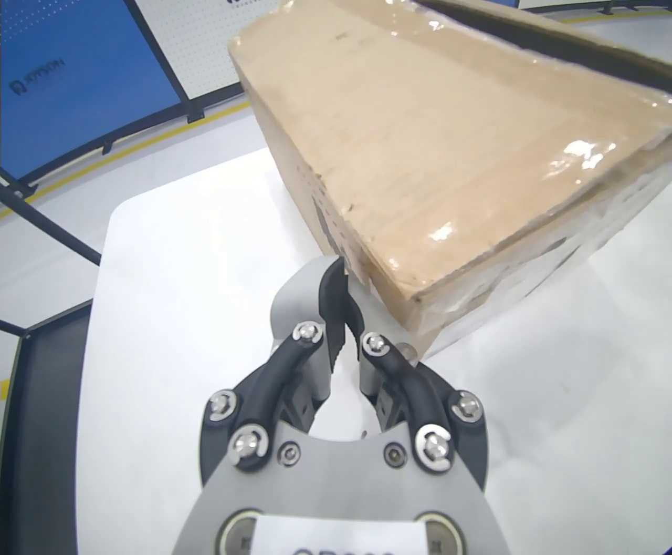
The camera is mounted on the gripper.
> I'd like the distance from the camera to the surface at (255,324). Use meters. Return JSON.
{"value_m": 0.257}
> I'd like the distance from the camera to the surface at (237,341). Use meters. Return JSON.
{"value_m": 0.250}
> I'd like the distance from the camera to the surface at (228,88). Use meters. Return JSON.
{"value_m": 1.776}
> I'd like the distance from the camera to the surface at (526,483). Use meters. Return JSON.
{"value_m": 0.164}
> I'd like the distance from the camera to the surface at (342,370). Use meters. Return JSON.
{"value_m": 0.222}
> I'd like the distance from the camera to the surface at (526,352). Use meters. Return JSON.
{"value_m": 0.206}
